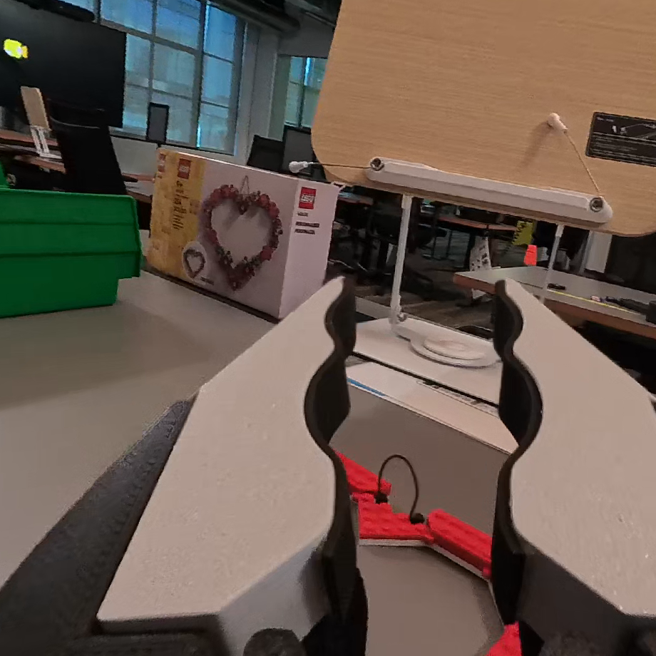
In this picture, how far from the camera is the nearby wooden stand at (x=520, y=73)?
about 48.8cm
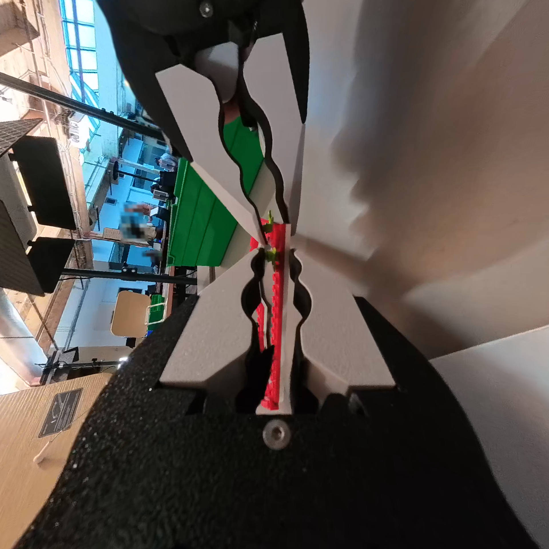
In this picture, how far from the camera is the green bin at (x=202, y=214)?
about 38.0cm
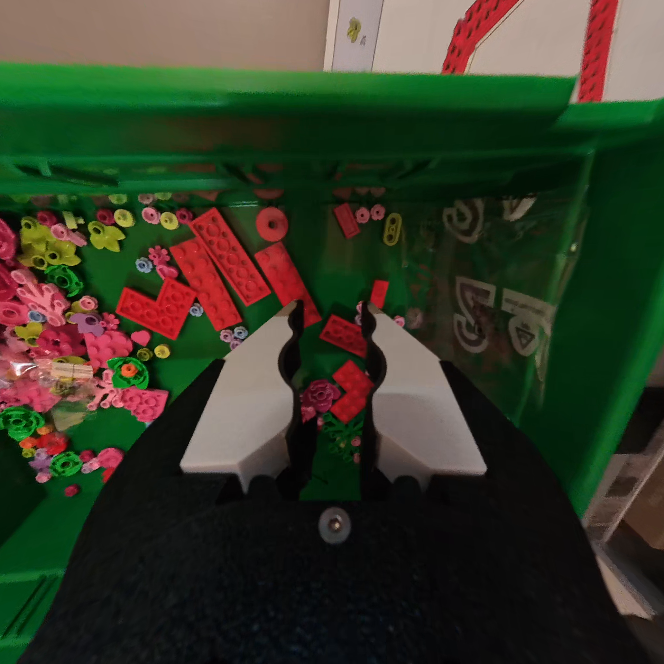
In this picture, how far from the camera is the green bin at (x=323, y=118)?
about 4.8cm
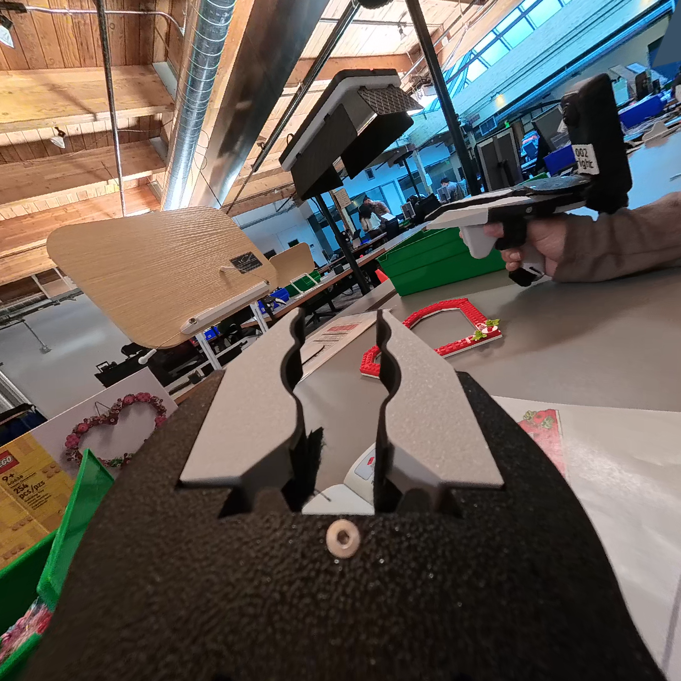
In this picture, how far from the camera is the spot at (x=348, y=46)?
about 422.8cm
